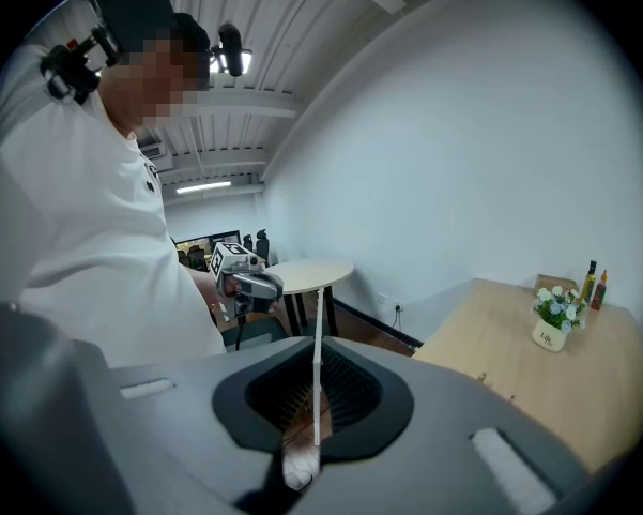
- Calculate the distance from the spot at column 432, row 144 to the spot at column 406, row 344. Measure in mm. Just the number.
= 1666
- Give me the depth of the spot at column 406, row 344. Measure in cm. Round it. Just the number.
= 135
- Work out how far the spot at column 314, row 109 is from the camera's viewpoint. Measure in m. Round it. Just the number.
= 1.66
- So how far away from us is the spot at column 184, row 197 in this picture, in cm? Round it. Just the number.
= 362
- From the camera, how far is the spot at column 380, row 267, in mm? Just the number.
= 1488
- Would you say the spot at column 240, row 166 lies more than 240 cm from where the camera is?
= yes
